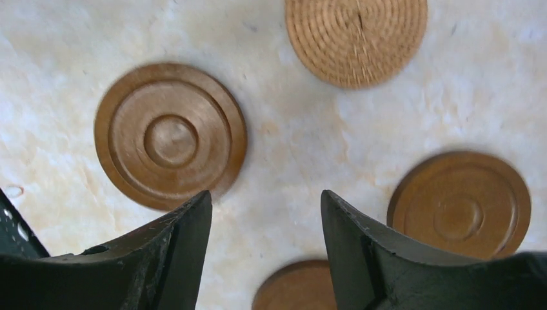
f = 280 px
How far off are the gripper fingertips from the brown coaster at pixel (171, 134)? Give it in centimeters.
Approximately 9.7cm

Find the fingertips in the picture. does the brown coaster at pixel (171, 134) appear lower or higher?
Higher

